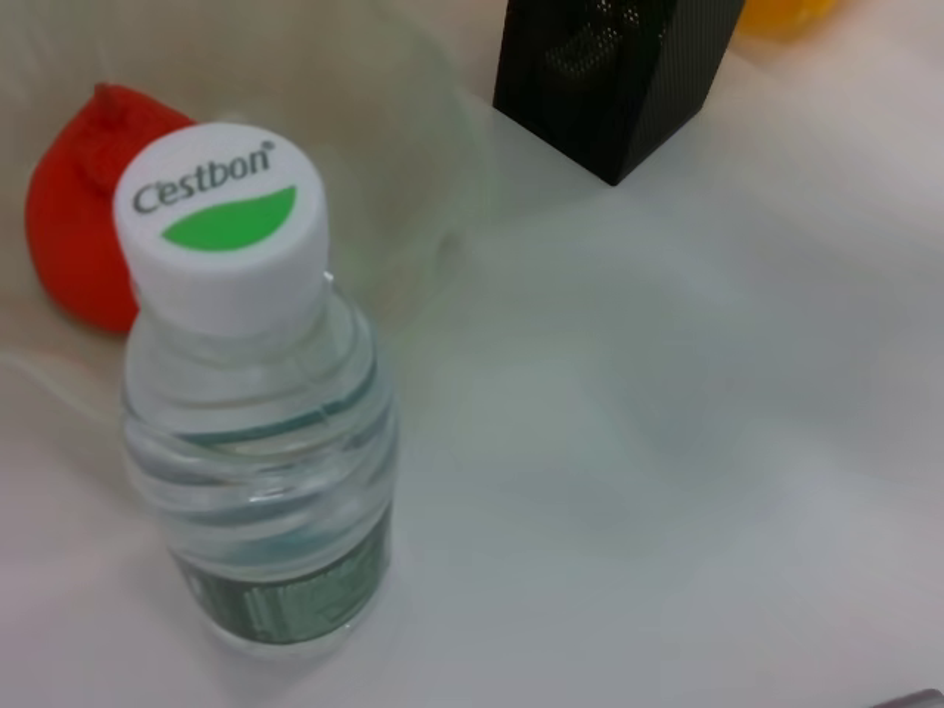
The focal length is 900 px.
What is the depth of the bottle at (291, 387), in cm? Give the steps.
Physical size ≈ 5.6 cm
Opposite edges: (124, 394), (391, 384)
Size in pixels = √((391 - 124)² + (394 - 384)²) = 267 px
Distance from the camera = focal length · physical size / size in pixels = 900 · 5.6 / 267 = 18.9 cm
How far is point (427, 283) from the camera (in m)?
0.355
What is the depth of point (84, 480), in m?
0.301
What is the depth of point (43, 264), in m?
0.310
